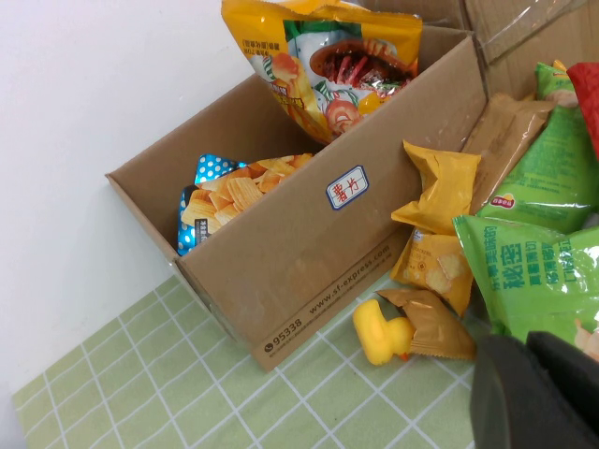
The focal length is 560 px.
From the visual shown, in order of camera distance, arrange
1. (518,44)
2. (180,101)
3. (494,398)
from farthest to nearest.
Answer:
(180,101) > (518,44) > (494,398)

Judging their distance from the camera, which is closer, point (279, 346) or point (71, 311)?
point (279, 346)

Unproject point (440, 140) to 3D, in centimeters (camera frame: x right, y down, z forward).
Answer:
(12.3, -7.8, 48.4)

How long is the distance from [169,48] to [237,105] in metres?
0.086

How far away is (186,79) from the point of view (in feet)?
1.889

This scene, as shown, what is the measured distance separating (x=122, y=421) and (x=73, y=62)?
33.0 centimetres

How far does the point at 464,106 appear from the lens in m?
0.485

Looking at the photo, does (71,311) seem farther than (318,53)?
Yes

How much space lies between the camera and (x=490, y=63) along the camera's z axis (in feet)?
1.706

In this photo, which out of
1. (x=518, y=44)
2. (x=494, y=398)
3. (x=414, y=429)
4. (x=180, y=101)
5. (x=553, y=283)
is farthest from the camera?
(x=180, y=101)

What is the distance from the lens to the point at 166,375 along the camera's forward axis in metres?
0.538

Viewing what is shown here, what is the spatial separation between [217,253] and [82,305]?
10.82 inches

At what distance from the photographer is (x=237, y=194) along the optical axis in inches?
21.87

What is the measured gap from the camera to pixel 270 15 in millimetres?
455

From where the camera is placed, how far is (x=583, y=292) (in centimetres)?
34.6

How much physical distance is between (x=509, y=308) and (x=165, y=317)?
1.196ft

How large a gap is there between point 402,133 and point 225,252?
0.175 meters

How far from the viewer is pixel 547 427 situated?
0.256ft

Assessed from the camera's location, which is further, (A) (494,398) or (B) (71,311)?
(B) (71,311)

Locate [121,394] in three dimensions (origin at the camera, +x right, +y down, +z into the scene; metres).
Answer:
(-0.167, 0.155, 0.545)

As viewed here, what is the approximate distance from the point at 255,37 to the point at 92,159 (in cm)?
20.9

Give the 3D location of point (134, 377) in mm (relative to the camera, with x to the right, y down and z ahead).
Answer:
(-157, 142, 554)

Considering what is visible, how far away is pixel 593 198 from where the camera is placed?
0.400 m
